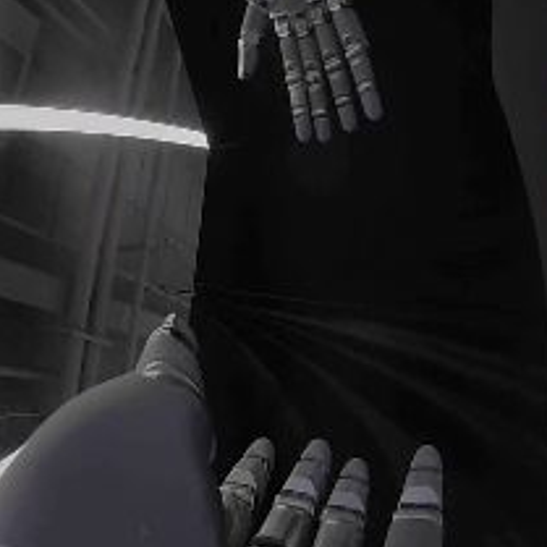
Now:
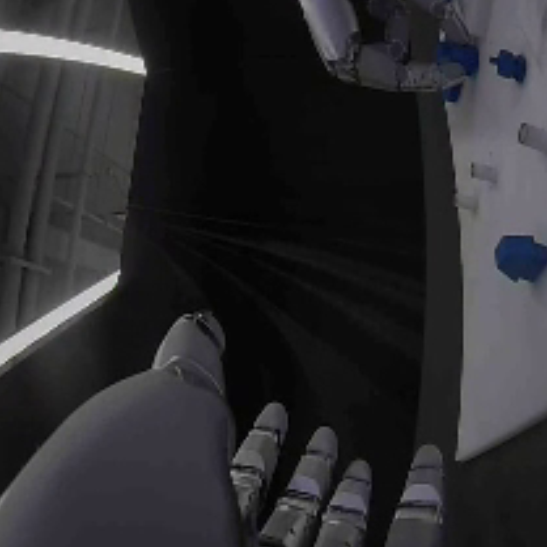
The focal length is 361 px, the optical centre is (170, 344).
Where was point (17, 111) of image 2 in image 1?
[78, 185]
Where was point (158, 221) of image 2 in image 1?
[226, 300]
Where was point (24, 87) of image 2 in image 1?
[86, 163]
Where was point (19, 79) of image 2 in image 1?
[81, 156]
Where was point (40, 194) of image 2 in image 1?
[103, 268]
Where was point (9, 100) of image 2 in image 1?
[70, 175]
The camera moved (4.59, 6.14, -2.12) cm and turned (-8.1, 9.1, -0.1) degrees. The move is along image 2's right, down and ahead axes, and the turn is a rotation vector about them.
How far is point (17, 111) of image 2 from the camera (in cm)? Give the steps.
In image 1: (78, 185)
Lens distortion: too large to triangulate
Depth by eye ≈ 220.0 cm
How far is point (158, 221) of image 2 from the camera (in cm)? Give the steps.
In image 1: (226, 300)
Lens distortion: too large to triangulate
Depth by eye ≈ 143.9 cm
